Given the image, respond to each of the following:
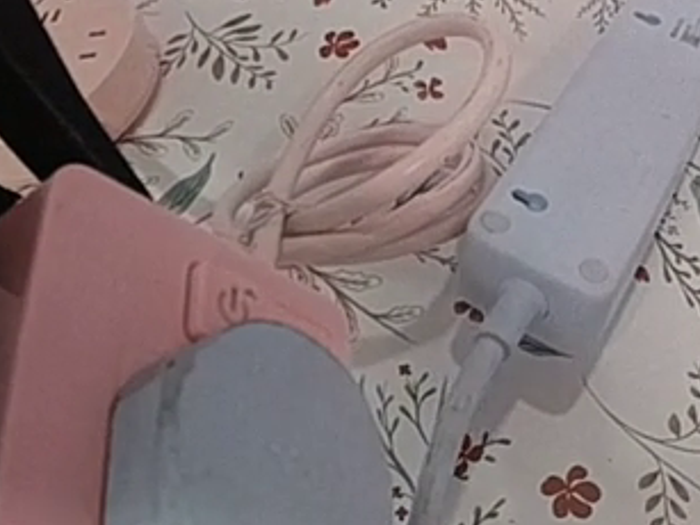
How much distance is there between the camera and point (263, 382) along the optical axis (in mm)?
87

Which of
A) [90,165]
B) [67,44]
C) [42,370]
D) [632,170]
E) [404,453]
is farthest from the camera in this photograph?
[67,44]

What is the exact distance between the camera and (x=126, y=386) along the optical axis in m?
0.088

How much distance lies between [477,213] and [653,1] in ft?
0.413

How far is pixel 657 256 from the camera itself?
0.250 metres

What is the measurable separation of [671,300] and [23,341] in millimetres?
215

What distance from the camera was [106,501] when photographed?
81 mm

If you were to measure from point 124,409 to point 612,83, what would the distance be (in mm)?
197

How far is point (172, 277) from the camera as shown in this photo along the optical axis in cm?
10.2

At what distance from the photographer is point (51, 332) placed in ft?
0.276

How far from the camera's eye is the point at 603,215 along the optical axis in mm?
200

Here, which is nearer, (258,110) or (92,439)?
(92,439)

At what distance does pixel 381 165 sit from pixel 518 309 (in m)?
0.060

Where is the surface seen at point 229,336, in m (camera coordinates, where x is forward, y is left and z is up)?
(0.085, 0.013, -0.008)

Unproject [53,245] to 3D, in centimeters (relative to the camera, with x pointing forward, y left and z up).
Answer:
(8.9, 3.5, 0.2)

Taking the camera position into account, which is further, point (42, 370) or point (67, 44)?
point (67, 44)

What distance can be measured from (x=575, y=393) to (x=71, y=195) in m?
0.180

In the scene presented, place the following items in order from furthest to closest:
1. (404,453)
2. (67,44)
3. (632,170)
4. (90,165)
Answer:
(67,44) → (404,453) → (632,170) → (90,165)

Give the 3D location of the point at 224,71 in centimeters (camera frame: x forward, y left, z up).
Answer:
(31.8, 5.1, 8.0)

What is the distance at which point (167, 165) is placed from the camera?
0.298 meters

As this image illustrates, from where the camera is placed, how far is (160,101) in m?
0.315

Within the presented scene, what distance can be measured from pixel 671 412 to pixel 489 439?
2.30 inches

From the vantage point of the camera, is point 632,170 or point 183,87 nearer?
point 632,170
